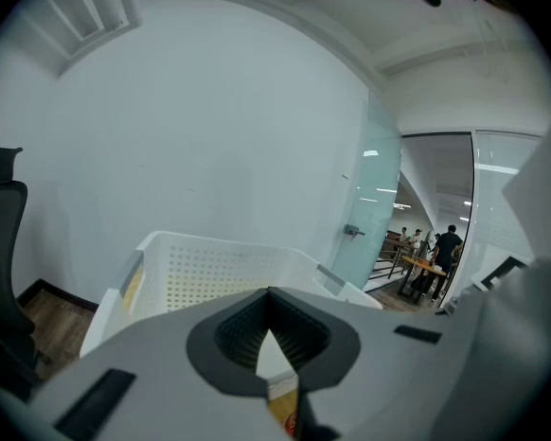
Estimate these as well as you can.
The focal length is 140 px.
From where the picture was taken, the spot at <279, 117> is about 0.741 metres away.
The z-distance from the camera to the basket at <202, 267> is 0.272 metres.
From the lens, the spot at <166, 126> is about 0.509 metres away.
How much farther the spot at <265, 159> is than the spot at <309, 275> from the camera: 0.432 metres.
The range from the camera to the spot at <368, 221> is 1.229 metres.
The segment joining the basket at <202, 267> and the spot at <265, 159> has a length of 0.678 metres.
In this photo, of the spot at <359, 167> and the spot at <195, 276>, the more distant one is the spot at <359, 167>.
